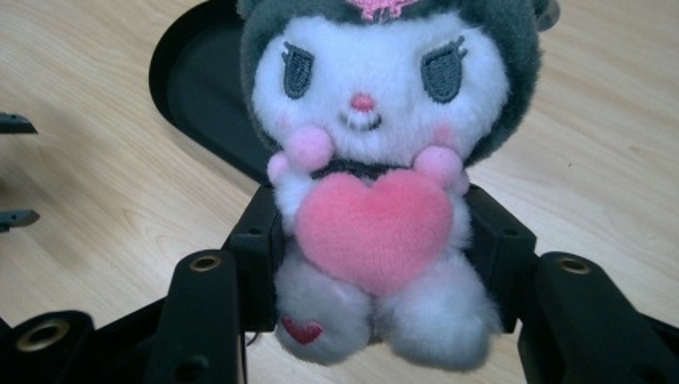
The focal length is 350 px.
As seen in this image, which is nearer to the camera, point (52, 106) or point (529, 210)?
point (529, 210)

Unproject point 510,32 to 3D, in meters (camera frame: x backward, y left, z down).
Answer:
(-0.072, -0.035, -0.033)

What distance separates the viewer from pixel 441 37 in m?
0.072

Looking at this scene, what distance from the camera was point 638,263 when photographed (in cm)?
26.9

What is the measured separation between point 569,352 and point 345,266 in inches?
1.62

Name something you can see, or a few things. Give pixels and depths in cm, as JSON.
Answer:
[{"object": "plush toy", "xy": [377, 175], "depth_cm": 8.1}]

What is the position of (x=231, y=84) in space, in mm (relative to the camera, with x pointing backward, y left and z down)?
(-346, 107, -107)

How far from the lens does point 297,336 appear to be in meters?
0.078

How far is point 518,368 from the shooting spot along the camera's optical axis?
0.259 m

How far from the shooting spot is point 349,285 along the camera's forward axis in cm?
7.6

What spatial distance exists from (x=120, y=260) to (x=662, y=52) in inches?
20.63

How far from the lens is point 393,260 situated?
0.238ft

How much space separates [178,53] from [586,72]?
15.56 inches

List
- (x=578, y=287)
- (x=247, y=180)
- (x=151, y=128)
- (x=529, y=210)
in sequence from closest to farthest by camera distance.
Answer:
(x=578, y=287) < (x=529, y=210) < (x=247, y=180) < (x=151, y=128)

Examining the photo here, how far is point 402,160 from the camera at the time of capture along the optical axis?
8.0cm

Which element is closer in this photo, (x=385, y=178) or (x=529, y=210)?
(x=385, y=178)

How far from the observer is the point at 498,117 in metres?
0.081
